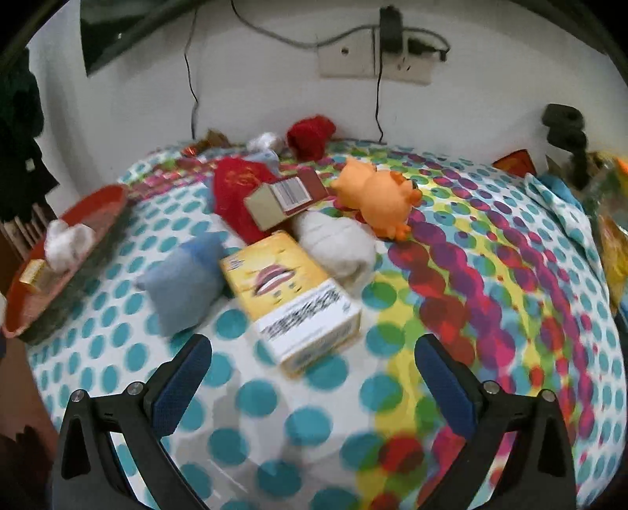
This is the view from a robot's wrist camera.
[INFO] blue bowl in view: no
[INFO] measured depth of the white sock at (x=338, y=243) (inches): 6
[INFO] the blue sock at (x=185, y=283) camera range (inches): 5
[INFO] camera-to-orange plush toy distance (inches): 7
